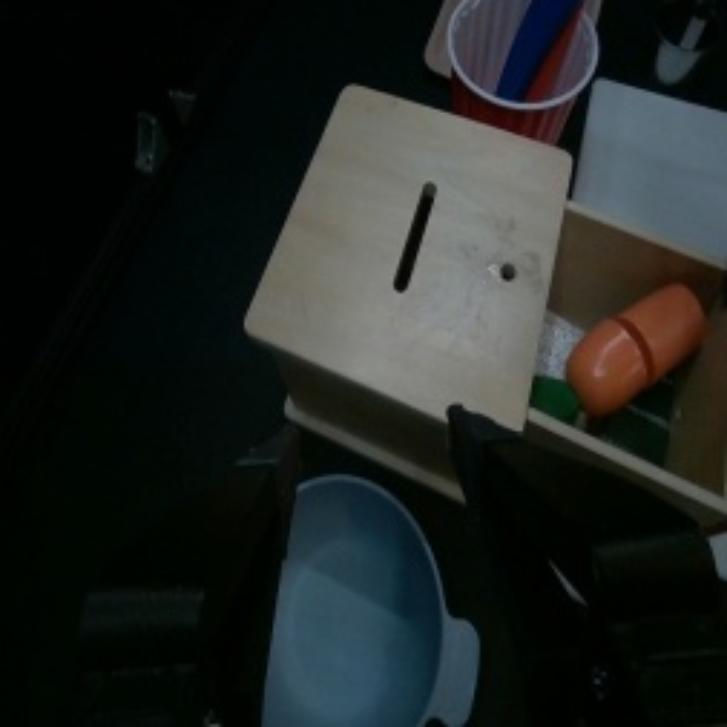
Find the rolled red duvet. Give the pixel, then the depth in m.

Not visible.

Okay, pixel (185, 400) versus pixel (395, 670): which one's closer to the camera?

Pixel (395, 670).

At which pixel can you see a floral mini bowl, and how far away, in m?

Not found.

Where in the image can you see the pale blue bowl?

(349, 604)

